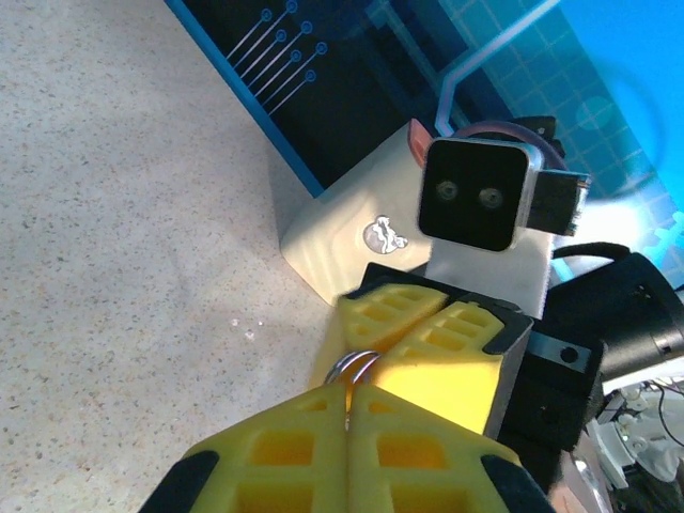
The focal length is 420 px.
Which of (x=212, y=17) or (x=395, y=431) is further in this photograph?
(x=212, y=17)

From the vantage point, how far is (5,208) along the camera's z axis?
0.924 ft

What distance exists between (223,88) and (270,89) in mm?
94

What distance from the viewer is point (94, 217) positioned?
0.331 meters

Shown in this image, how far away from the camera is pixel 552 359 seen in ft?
0.519

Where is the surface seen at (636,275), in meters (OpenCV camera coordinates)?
(0.147, 0.010, 0.206)

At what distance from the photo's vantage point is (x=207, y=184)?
1.522 ft

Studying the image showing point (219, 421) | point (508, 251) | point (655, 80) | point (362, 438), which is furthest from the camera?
point (655, 80)

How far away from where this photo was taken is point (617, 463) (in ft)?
3.738

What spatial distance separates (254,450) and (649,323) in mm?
205

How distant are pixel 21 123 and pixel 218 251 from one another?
0.189m

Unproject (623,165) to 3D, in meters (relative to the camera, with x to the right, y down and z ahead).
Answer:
(0.389, -0.125, 0.569)

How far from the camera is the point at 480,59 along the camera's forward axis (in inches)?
22.32

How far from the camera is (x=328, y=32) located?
2.004ft

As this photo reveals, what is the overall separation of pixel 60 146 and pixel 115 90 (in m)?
0.116

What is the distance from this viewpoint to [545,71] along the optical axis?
550 mm

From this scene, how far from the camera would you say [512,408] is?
0.155m

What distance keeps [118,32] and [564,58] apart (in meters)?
0.554

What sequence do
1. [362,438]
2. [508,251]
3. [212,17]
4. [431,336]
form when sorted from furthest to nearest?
[212,17], [508,251], [431,336], [362,438]

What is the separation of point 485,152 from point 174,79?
18.84 inches

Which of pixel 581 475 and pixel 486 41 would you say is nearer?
pixel 486 41

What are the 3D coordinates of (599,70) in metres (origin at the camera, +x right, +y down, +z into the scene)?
(0.333, -0.240, 0.532)
